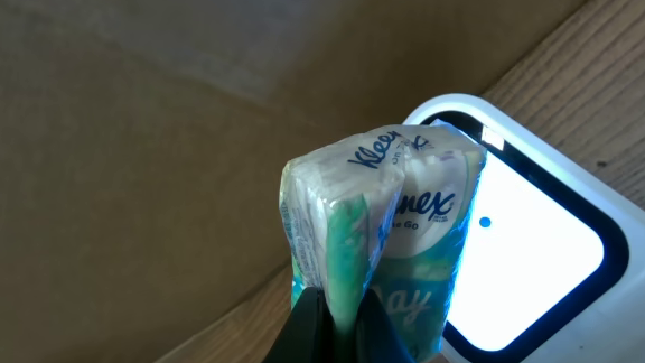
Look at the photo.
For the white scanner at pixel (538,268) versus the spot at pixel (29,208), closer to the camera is the white scanner at pixel (538,268).
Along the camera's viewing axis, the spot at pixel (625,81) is seven inches out.
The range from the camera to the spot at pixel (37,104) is six inches.
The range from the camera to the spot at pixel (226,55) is six inches.
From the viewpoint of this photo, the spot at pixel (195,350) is seventeen inches away.
